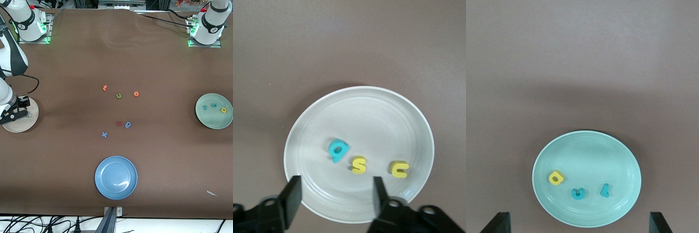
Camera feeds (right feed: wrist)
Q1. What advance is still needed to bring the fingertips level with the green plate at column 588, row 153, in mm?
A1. 270

